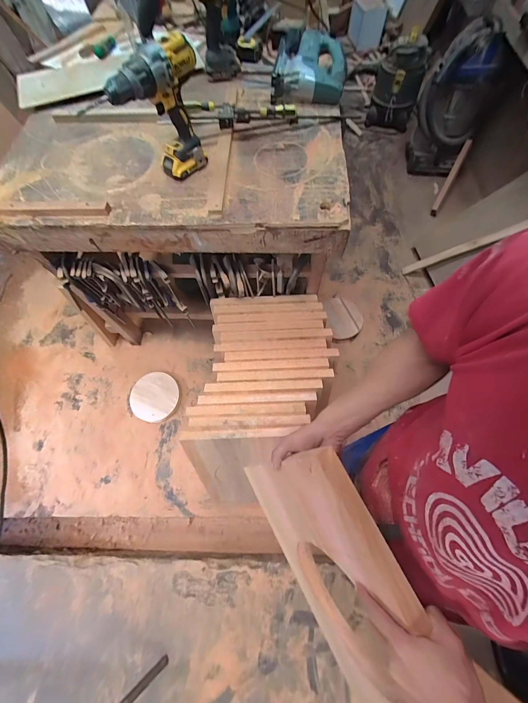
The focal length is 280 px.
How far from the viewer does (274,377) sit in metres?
0.906

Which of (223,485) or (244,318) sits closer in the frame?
(244,318)

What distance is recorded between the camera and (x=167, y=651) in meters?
1.030

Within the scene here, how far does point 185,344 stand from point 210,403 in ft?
2.172

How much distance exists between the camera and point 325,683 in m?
1.035

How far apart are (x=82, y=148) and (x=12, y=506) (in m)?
1.461

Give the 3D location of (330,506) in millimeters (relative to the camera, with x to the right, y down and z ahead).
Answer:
(97, 225, 408)

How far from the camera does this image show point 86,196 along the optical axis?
0.764 meters

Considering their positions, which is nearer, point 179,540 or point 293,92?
point 293,92

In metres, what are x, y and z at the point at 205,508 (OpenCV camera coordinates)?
(-0.256, 0.683, 1.226)

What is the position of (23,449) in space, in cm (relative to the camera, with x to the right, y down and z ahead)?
(-113.8, 46.6, 133.1)

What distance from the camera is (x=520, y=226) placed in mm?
1293

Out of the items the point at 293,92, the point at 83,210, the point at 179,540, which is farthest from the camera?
the point at 179,540

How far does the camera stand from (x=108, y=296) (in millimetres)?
1055

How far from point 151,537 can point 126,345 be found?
3.092 ft

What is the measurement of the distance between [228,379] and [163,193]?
0.552m

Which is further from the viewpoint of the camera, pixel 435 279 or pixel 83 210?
pixel 435 279

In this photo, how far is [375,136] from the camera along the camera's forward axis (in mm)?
2238

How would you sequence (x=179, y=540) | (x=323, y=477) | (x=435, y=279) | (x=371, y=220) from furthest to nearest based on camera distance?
(x=371, y=220)
(x=435, y=279)
(x=179, y=540)
(x=323, y=477)

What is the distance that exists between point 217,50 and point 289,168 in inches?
25.88

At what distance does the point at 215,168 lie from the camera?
30.69 inches

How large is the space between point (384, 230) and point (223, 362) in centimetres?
142.8

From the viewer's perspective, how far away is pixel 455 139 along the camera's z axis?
1.762m
